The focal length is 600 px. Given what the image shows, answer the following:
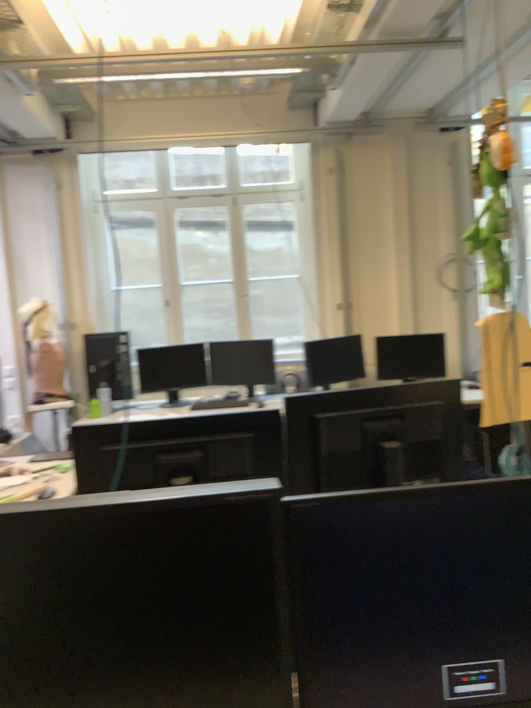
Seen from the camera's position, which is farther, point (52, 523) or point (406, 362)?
point (406, 362)

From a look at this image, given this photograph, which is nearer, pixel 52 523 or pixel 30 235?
pixel 52 523

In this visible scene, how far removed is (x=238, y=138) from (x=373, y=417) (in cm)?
357

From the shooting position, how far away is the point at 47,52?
3070mm

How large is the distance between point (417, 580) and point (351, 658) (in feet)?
0.52

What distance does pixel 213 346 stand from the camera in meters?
4.82

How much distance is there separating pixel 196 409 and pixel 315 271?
3.53 m

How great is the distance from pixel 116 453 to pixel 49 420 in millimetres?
3168

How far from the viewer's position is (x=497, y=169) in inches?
60.2

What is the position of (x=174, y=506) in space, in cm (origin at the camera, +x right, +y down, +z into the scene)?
(-13, 22, 85)

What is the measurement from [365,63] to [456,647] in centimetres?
329

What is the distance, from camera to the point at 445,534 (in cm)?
93

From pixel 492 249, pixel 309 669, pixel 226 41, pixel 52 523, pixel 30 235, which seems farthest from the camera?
pixel 30 235

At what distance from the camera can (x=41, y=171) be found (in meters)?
4.68

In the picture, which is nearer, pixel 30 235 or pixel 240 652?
pixel 240 652

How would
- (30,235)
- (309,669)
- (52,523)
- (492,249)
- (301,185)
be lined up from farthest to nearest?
1. (301,185)
2. (30,235)
3. (492,249)
4. (309,669)
5. (52,523)

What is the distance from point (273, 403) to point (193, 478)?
30 centimetres

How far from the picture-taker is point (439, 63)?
368cm

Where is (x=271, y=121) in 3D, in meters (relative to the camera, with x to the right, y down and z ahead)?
(0.03, -1.80, 4.66)

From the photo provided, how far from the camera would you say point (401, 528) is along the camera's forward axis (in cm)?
93

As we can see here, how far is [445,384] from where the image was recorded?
175 centimetres

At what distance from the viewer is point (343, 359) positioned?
4.56 meters

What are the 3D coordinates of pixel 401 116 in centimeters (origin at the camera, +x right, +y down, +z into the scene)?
(110, -192, 486)
